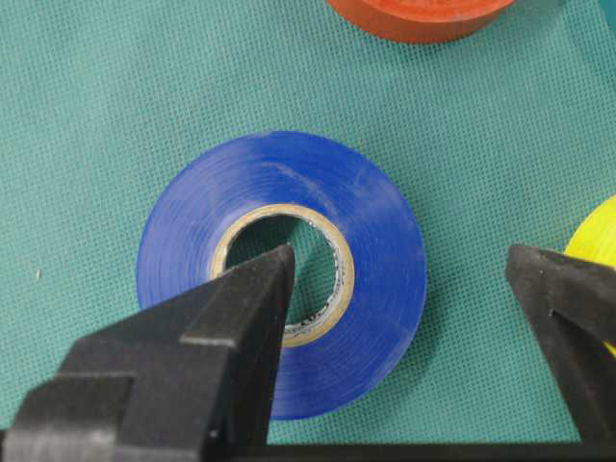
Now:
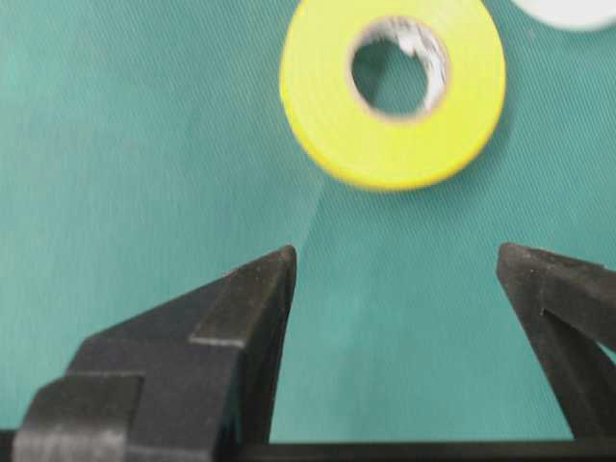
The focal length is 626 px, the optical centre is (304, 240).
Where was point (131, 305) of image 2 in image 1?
out of view
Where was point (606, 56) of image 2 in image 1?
out of view
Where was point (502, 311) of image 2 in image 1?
out of view
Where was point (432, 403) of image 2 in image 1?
out of view
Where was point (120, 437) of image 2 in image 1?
on the gripper
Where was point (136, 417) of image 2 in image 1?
on the gripper
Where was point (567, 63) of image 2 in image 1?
out of view
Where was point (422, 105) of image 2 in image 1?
out of view
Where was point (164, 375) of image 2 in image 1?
on the gripper
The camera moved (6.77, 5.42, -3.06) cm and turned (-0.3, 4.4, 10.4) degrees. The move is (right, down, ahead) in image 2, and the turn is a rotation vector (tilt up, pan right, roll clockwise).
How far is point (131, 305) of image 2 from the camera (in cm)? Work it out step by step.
In image 1: out of view, so can't triangulate
Estimated depth ≈ 21.0 cm
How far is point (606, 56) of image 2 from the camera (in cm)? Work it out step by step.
In image 1: out of view, so can't triangulate
Estimated depth ≈ 23.7 cm
